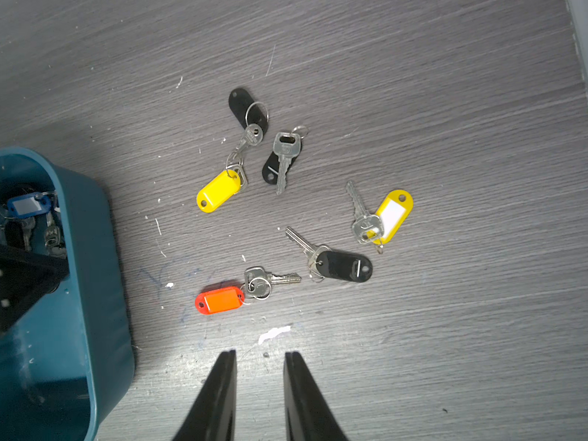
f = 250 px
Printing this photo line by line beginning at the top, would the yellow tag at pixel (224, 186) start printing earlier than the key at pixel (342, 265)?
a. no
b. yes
b. yes
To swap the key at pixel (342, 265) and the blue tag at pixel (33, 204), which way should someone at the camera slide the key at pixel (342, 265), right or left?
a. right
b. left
b. left
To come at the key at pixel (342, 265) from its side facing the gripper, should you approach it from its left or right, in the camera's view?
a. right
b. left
b. left
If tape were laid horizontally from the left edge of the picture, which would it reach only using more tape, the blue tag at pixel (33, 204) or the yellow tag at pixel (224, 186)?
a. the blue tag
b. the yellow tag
b. the yellow tag
